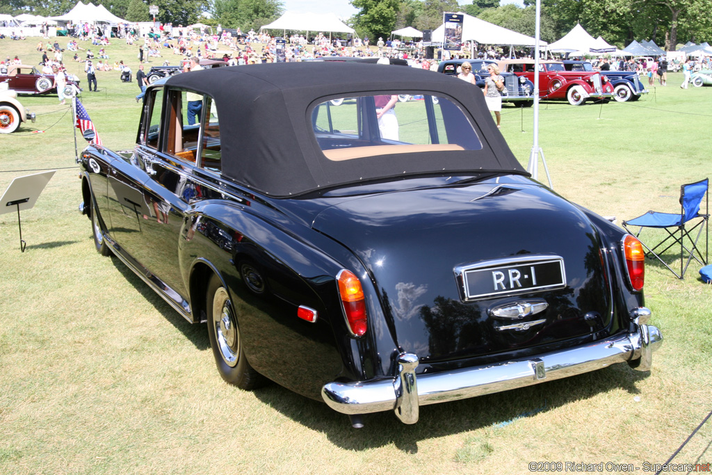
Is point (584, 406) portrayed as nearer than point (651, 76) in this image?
Yes

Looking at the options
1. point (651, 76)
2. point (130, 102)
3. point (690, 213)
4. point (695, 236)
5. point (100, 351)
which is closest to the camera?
point (100, 351)

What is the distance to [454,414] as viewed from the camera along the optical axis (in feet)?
11.1

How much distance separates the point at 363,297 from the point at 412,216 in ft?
1.72

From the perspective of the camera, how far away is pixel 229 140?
12.7 ft

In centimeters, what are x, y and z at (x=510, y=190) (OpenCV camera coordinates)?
(86, -26, 354)

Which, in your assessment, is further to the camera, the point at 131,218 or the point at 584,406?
the point at 131,218

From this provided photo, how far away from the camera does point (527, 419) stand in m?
3.33

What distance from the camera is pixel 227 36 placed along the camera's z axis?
224 feet

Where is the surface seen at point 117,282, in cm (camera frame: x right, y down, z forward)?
(-221, 41, 588)

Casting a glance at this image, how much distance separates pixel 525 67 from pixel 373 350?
2628 centimetres

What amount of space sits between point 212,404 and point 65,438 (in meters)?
0.77

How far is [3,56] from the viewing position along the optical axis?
5041cm

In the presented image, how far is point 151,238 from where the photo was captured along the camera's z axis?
4648 millimetres

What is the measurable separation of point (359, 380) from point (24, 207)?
544cm

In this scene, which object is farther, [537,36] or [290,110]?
[537,36]

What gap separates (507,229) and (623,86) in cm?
2619

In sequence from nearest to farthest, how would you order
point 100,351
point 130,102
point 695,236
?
point 100,351 → point 695,236 → point 130,102

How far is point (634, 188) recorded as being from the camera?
941cm

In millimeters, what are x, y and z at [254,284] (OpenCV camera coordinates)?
(-508, 236, 3158)

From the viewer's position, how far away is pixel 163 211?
429 centimetres

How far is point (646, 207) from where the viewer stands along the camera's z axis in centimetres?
820

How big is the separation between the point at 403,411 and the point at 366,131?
2212 millimetres
